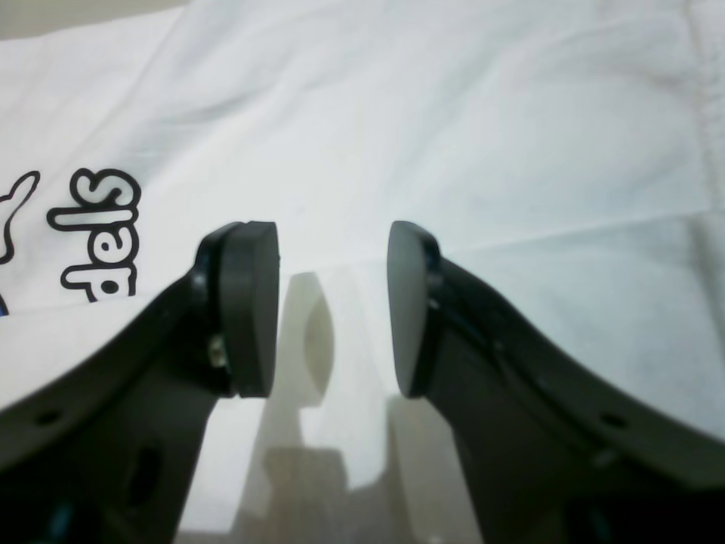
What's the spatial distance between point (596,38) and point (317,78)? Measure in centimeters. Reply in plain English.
The 3D distance between point (596,38) and point (317,78) comes to 11.2 centimeters.
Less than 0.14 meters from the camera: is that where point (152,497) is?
Yes.
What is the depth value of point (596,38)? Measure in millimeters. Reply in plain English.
In this image, the depth of point (596,38) is roughly 160 millimeters.
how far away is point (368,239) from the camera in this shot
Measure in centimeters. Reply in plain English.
The depth of point (368,239) is 16.5 centimeters.
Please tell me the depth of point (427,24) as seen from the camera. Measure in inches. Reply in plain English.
In this image, the depth of point (427,24) is roughly 7.0 inches.
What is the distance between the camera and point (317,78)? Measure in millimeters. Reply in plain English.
The depth of point (317,78) is 182 millimeters.
